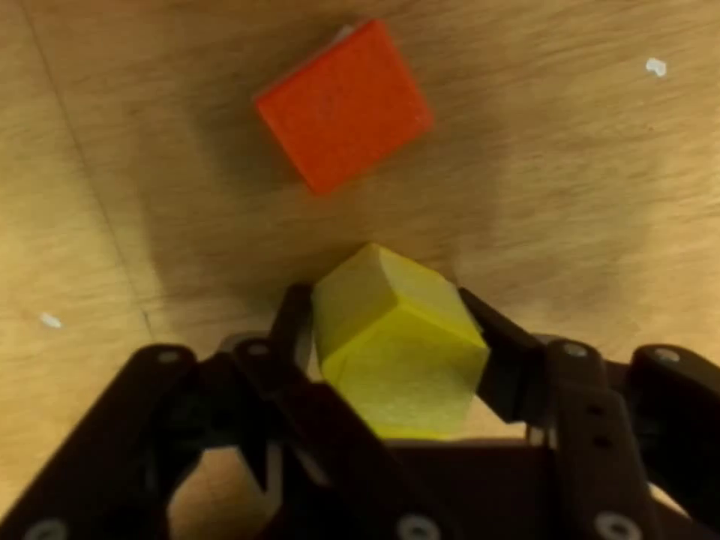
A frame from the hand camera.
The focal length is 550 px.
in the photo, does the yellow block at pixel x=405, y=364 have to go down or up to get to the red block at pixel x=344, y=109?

up

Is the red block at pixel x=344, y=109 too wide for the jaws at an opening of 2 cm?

yes

